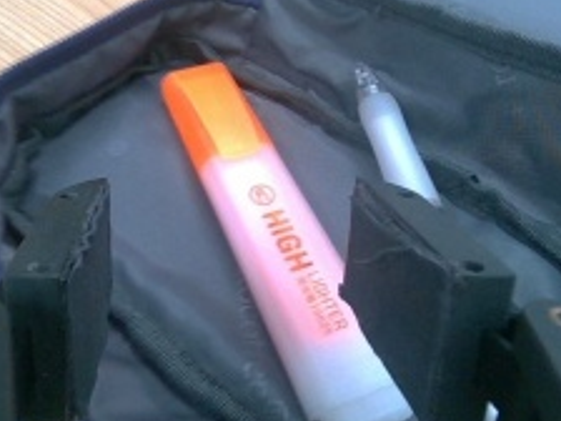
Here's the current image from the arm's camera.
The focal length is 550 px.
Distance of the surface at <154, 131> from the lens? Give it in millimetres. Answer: 179 millimetres, roughly.
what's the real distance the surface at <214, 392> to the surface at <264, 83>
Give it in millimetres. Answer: ~106 millimetres
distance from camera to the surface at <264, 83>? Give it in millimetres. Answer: Estimated at 189 millimetres.
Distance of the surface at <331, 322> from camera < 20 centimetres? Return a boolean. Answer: true
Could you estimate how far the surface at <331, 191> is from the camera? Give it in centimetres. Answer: The camera is 17.1 centimetres from the surface at <331, 191>.
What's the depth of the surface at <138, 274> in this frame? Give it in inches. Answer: Approximately 5.8 inches.
